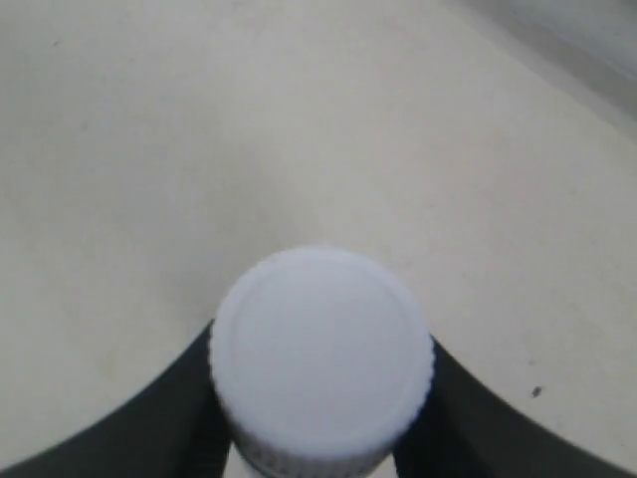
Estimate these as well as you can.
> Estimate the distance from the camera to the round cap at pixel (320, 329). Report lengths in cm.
7.3 cm
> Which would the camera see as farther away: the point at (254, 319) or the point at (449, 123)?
the point at (449, 123)
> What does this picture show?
A blurry, round white object, which looks like the cap of a bottle, is seen from above between two dark gripper fingers over a pale surface.
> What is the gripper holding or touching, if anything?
It seems to be holding a round white object that looks like a capped bottle.
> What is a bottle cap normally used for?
It closes a bottle so that the contents don't spill.
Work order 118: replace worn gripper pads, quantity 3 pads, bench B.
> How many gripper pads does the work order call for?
3 pads
